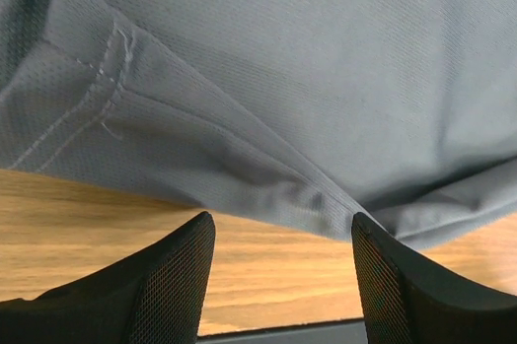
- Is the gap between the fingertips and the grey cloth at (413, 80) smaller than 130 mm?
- Yes
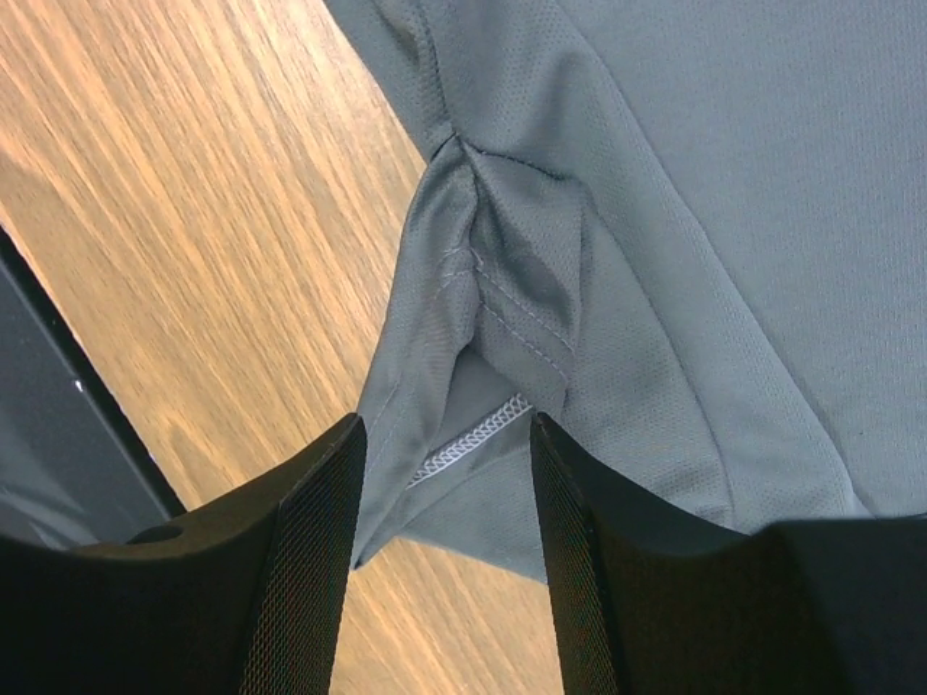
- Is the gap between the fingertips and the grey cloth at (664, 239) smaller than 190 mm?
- Yes
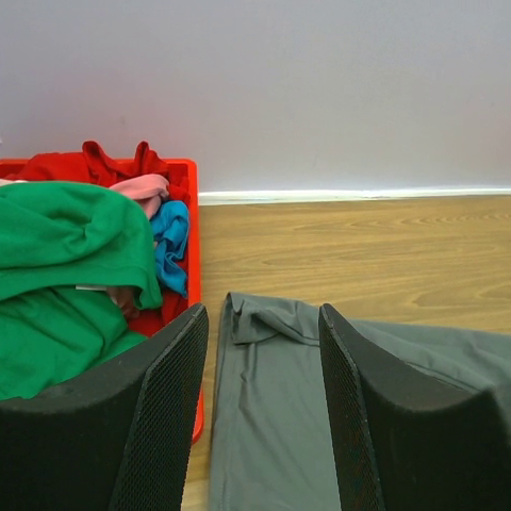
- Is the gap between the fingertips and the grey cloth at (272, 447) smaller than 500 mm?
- Yes
